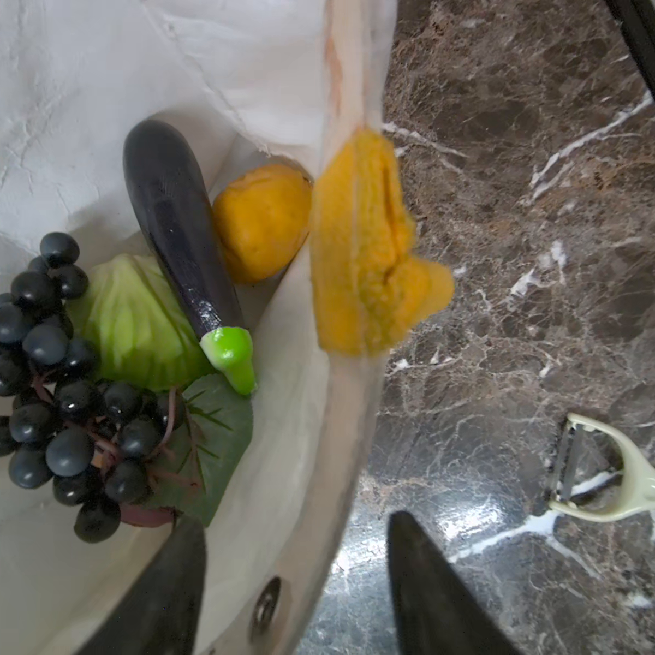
1. From the fingertips, how would one move along the gripper's axes to arrive at the eggplant at pixel (161, 169)? A rough figure will do. Write numbers in words.
left seventy-three millimetres, then up sixty-eight millimetres, then forward one hundred fifty-nine millimetres
2. From the fingertips, how would one move along the gripper's axes to arrive at the green cabbage at pixel (129, 315)? A rough figure will do. Write numbers in words.
left eighty-nine millimetres, then up two millimetres, then forward one hundred twenty millimetres
